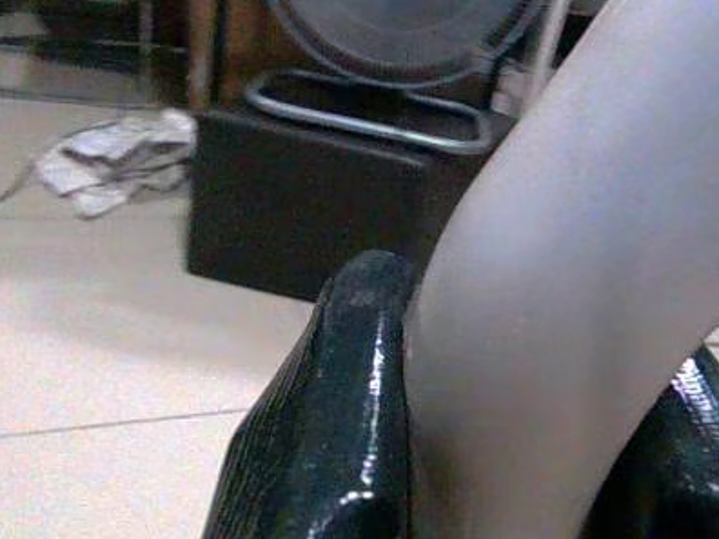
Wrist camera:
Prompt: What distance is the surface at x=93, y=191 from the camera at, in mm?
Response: Roughly 1305 mm.

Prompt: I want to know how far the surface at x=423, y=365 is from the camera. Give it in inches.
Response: About 2.6 in from the camera.

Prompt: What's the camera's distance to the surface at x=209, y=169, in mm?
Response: I'd estimate 1081 mm.

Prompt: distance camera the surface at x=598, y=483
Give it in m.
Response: It's 0.062 m away.

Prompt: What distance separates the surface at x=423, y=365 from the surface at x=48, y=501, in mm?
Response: About 884 mm apart.

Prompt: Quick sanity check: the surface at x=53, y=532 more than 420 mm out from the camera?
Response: Yep.

